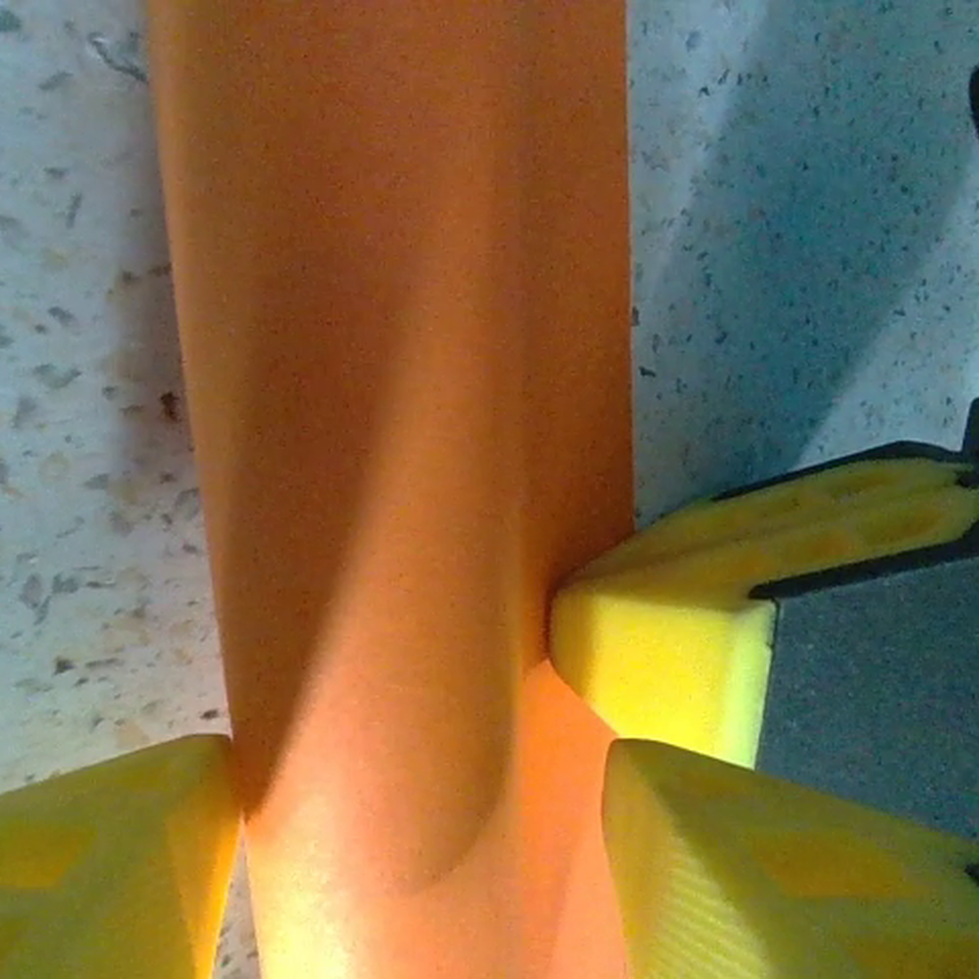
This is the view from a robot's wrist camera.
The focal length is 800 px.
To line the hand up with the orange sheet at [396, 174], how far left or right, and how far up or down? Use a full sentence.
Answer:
The lateral and vertical move bringing the gripper in line with the orange sheet is 3mm to the left and 65mm up.
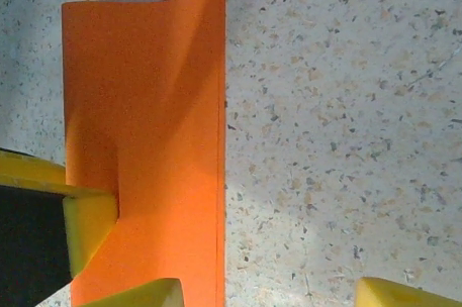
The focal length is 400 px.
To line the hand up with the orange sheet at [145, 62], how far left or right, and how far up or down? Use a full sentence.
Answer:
The lateral and vertical move bringing the gripper in line with the orange sheet is 57mm to the left and 28mm up.
